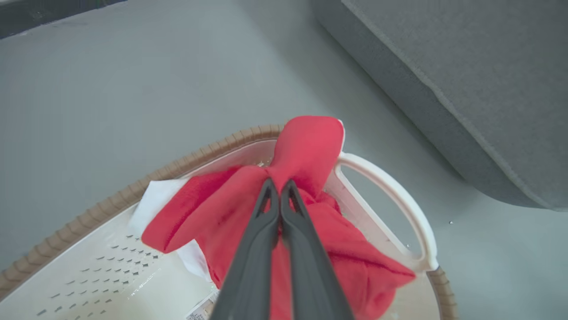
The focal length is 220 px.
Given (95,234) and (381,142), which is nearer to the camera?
(95,234)

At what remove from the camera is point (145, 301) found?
0.258 meters

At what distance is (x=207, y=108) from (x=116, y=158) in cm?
16.3

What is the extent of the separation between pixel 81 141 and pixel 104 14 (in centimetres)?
28.0

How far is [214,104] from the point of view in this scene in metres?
0.388

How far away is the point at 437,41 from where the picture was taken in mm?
261

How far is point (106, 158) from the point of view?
1.034 feet

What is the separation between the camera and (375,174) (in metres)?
0.147

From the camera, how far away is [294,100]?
1.418 feet

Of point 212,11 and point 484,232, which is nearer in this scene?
point 484,232

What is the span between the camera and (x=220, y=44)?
438 mm

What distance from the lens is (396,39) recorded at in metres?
0.299

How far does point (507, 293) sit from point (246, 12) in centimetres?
78.0

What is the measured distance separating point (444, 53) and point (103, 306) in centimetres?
50.8

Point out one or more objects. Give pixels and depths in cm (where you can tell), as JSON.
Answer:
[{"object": "white handle", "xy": [397, 191], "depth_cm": 14.1}, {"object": "red garment", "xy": [306, 142]}]

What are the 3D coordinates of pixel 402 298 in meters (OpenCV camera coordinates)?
(0.098, 0.108, 0.176)

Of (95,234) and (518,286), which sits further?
(518,286)

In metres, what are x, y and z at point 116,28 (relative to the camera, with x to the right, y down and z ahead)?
(-0.325, -0.273, 0.394)
